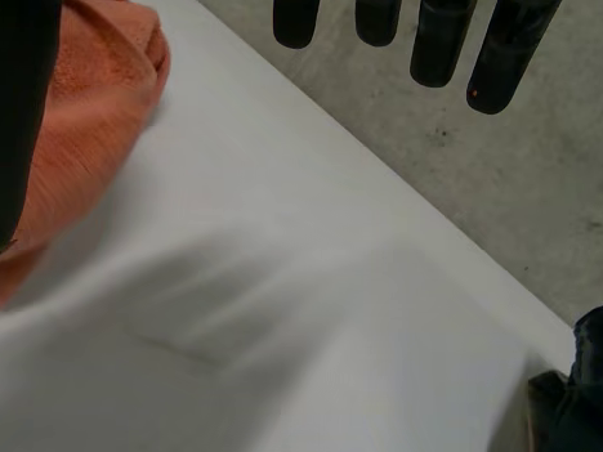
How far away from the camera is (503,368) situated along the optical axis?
406 mm

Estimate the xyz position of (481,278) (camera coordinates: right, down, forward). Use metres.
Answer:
(0.192, 0.057, 0.554)

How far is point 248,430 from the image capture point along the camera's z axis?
0.206 m

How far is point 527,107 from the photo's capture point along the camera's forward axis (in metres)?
0.601

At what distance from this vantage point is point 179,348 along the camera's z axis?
0.708 ft

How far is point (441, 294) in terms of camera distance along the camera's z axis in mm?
444

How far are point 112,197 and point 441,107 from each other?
0.483 m

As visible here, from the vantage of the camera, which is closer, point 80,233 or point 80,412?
point 80,412

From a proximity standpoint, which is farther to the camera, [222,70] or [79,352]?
[222,70]

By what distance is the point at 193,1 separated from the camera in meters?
0.718

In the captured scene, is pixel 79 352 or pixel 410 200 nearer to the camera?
pixel 79 352

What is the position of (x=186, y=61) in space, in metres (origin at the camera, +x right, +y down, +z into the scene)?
(-0.114, -0.163, 0.494)

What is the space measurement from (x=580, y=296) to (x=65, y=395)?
24.26 inches

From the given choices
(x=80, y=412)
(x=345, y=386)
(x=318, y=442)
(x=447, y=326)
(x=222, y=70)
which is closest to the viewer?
(x=80, y=412)

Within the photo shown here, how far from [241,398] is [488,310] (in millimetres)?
338

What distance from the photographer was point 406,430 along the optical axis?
0.270 meters

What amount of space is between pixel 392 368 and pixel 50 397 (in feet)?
0.655

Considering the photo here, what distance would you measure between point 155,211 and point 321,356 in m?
0.120

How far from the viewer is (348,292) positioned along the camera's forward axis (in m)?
0.343

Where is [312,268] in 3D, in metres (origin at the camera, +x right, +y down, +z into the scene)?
(0.007, 0.028, 0.339)

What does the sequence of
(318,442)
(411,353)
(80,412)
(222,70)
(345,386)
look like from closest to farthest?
(80,412) < (318,442) < (345,386) < (411,353) < (222,70)

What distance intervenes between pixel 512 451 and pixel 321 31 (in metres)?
0.547

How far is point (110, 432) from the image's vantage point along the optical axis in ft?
0.555
